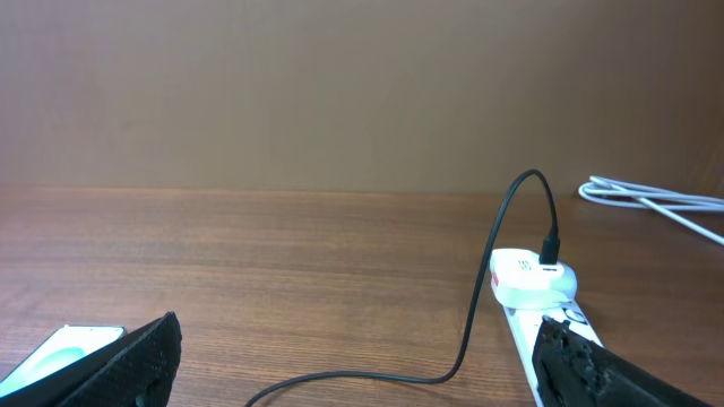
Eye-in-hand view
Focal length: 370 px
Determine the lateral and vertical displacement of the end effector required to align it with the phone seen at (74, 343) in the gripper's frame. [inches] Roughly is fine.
In the gripper's own frame, pointing the fingers straight at the phone seen at (74, 343) calls for a shift of 10 in to the left and 7 in down.
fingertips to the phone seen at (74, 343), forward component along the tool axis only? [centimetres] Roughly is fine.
Around 18 cm to go.
